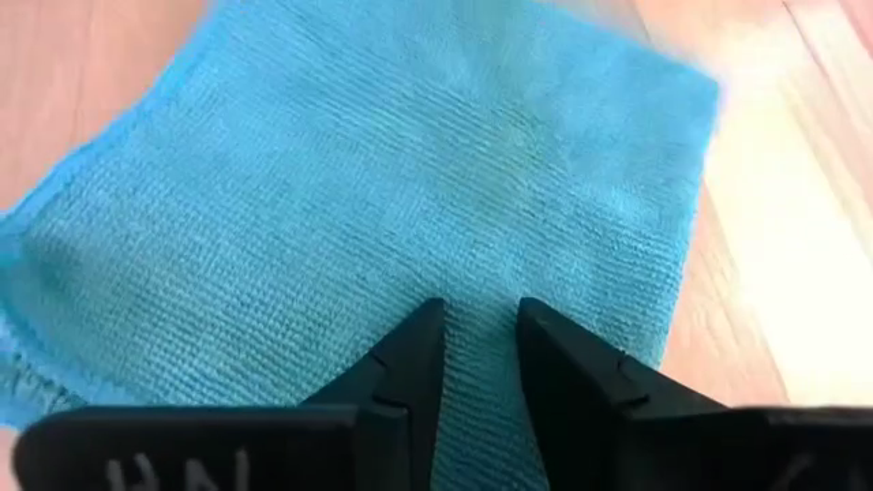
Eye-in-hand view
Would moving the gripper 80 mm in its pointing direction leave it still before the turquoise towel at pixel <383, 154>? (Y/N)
N
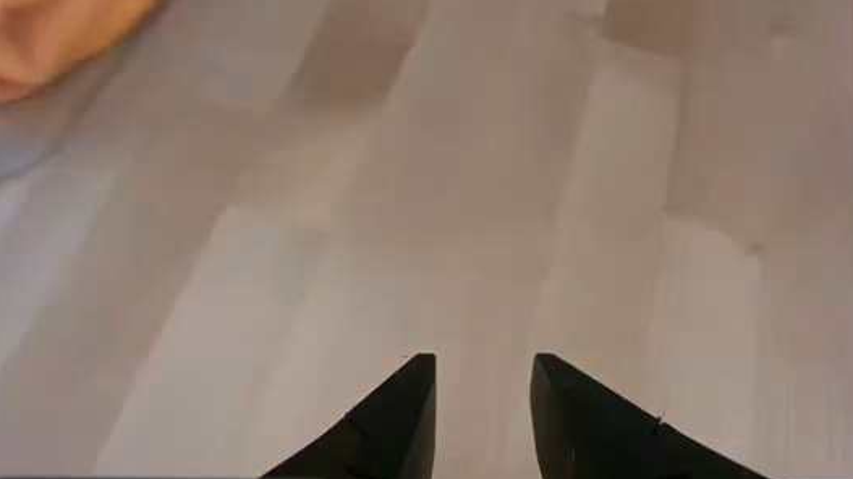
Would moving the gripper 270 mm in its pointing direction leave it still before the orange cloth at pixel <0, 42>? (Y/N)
N
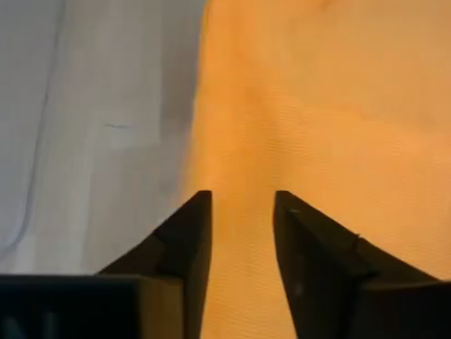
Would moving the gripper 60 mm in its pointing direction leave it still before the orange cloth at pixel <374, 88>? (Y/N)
Y
